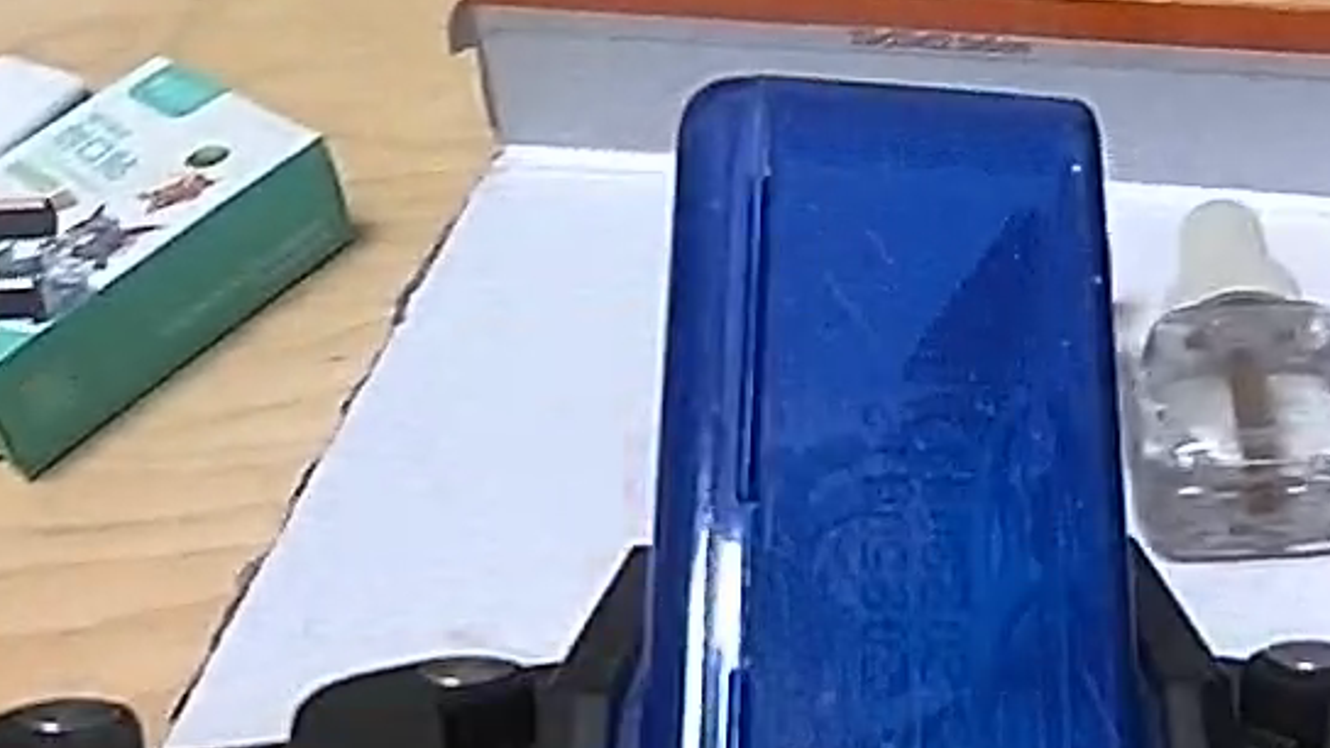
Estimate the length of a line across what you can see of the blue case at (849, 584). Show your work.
True span ≈ 2.9 cm
Endpoints: (649, 584), (1133, 584)
Span in the image = 1133 - 649 = 484 px
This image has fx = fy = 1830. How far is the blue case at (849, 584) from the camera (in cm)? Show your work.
Depth = focal length × true span / span in the image = 1830 × 2.9 / 484 = 11.0 cm
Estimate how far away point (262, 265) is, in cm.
39.1
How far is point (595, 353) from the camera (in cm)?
36.9
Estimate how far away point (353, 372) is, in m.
0.373
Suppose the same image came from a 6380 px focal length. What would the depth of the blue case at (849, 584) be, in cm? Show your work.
Depth = focal length × true span / span in the image = 6380 × 2.9 / 484 = 38.2 cm
